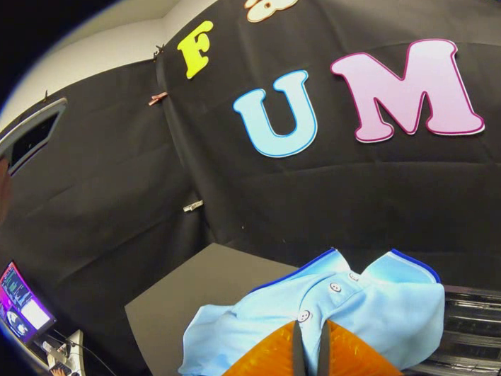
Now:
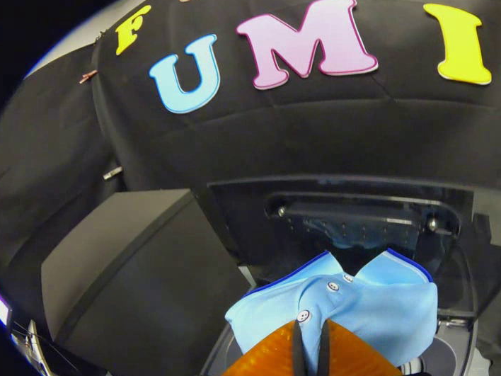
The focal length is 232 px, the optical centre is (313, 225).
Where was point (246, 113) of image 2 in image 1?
[346, 166]
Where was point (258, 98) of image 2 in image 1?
[359, 151]
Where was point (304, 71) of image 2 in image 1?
[411, 128]
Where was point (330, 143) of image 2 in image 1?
[433, 204]
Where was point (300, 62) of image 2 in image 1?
[406, 117]
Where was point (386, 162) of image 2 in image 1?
[482, 224]
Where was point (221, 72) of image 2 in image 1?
[318, 117]
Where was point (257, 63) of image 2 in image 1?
[359, 112]
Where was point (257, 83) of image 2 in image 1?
[360, 135]
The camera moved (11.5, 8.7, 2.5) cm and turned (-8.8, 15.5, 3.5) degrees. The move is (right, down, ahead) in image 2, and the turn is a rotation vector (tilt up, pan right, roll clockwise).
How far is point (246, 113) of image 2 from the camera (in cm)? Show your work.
Same point in image 1: (346, 166)
Lens distortion: too large to triangulate
Depth ≈ 61.2 cm
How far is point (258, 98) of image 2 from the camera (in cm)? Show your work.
Same point in image 1: (359, 151)
Lens distortion: too large to triangulate
Depth ≈ 56.9 cm
